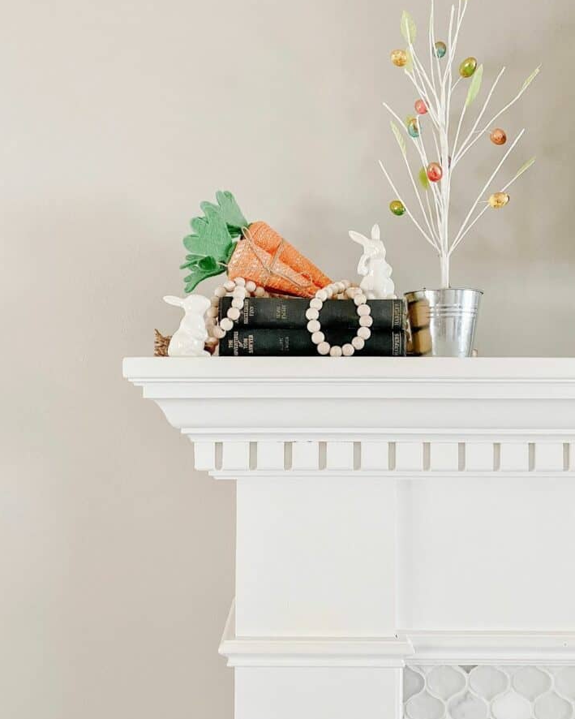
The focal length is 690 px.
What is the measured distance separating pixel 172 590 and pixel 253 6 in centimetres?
94

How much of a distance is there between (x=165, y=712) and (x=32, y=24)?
3.68ft

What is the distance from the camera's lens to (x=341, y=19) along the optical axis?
3.60ft

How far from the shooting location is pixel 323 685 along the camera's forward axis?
72 cm

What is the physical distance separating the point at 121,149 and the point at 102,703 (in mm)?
878

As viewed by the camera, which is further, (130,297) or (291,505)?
(130,297)

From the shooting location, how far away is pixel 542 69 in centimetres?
108

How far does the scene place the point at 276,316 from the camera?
73cm

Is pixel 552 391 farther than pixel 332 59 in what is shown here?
No

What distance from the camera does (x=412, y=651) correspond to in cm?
73

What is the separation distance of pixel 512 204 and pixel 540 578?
587mm

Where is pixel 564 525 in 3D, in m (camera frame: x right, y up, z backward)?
(0.30, -0.18, -0.76)

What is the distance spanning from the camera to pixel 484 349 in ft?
3.51

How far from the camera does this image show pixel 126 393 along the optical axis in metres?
1.11

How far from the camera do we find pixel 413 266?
108 centimetres

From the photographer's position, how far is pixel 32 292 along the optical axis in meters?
1.12

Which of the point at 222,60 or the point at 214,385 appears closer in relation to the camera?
the point at 214,385

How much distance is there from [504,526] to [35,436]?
2.41 feet

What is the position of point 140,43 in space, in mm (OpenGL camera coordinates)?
(-238, 512, -1120)

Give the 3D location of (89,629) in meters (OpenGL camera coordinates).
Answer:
(-0.31, -0.42, -1.10)

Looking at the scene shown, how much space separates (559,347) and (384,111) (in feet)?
1.51
